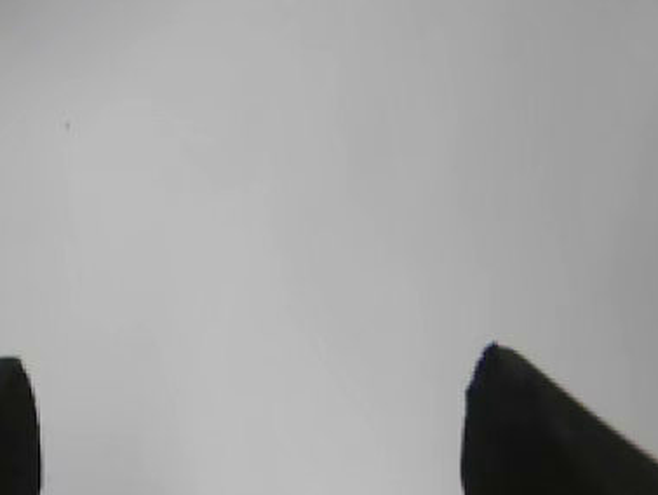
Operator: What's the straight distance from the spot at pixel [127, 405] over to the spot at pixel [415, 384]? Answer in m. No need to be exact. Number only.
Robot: 0.11
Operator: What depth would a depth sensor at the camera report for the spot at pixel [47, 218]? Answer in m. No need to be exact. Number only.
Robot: 0.30
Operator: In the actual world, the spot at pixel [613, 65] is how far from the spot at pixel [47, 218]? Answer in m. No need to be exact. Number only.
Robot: 0.22
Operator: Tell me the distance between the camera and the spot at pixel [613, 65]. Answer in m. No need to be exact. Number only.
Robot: 0.33
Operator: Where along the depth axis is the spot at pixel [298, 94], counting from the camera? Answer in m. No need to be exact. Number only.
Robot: 0.31
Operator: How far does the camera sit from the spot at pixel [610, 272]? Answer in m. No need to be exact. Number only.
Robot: 0.33
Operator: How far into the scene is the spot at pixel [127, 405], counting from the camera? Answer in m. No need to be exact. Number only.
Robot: 0.31
